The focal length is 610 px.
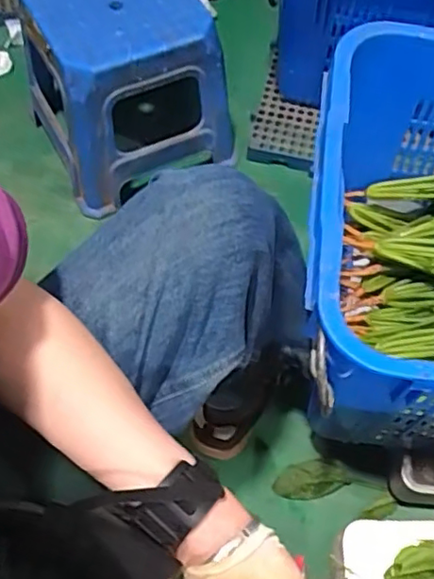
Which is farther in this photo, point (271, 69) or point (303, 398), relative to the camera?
point (271, 69)

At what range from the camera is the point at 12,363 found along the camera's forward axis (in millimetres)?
387

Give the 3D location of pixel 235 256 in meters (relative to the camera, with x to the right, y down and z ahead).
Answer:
(0.013, -0.022, 0.432)

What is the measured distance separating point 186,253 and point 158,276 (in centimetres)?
2.5

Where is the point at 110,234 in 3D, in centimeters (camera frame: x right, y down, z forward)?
(-7.6, -3.8, 44.6)

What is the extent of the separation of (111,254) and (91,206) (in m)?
0.608

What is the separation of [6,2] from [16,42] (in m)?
0.216

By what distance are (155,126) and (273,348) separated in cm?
65.9

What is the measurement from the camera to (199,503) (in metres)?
0.374

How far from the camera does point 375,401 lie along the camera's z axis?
1.928ft

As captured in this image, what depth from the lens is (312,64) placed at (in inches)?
41.12

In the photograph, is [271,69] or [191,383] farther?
[271,69]

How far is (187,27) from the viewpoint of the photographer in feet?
2.933

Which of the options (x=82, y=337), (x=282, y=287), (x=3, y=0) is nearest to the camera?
(x=82, y=337)

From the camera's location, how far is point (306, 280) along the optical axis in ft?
1.815

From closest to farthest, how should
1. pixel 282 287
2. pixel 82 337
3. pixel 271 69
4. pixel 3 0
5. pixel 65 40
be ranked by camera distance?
pixel 82 337 → pixel 282 287 → pixel 65 40 → pixel 271 69 → pixel 3 0

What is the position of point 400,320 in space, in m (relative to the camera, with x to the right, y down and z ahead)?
(0.238, 0.041, 0.784)

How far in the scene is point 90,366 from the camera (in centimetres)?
40.2

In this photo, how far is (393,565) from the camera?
0.437 metres

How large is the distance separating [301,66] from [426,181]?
0.369m

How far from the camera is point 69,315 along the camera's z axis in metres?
0.421

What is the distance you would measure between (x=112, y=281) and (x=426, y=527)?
29.5 cm

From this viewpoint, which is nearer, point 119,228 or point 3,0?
point 119,228
